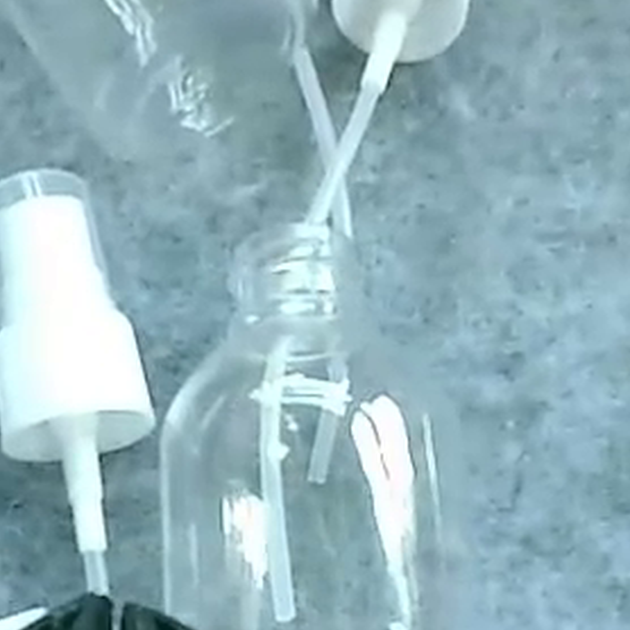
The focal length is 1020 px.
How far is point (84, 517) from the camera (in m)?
0.149
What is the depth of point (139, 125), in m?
0.177
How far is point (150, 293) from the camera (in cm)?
16.8
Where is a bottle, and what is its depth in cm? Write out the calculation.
Position in the image: (311, 547)
Opposite edges: (167, 586), (453, 539)
Size in pixels = sqrt((453 - 167)^2 + (586 - 539)^2) = 290 px
Actual size: about 4.5 cm
Distance from the camera = focal length * actual size / size in pixels = 1020 * 4.5 / 290 = 15.8 cm
